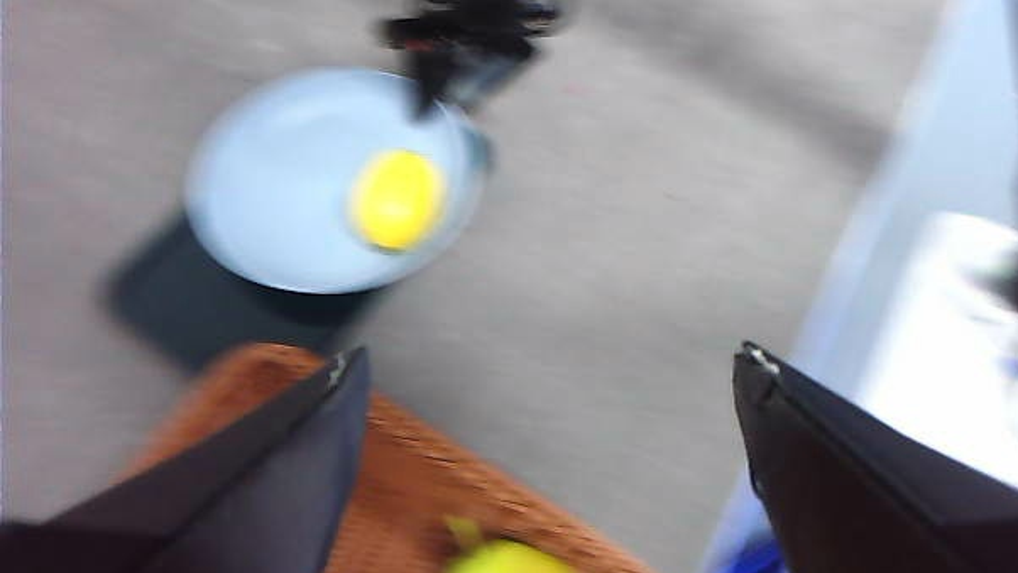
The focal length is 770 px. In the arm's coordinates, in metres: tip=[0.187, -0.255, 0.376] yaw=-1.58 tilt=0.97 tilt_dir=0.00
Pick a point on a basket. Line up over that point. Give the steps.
Basket: pixel (425, 521)
Going straight down, the gripper lands: below the image
Error right in the image ~ -0.086 m
Error up in the image ~ 0.062 m
Image right, in the arm's axes = (cos(yaw), sin(yaw)) = (cos(-1.58), sin(-1.58)) = (-0.009, -1.000)
Image up, in the arm's axes = (-sin(yaw), cos(yaw)) = (1.000, -0.009)
Move = error right * image right + error up * image up = -0.086 * (-0.009, -1.000) + 0.062 * (1.000, -0.009) = (0.063, 0.085) m
Target = tip + move = (0.187, -0.255) + (0.063, 0.085) = (0.250, -0.170) m
Distance to move = sqrt(0.063**2 + 0.085**2) = 0.106 m
Lined up before the move (within 0.02 m)? 0.106 >= 0.02, so no
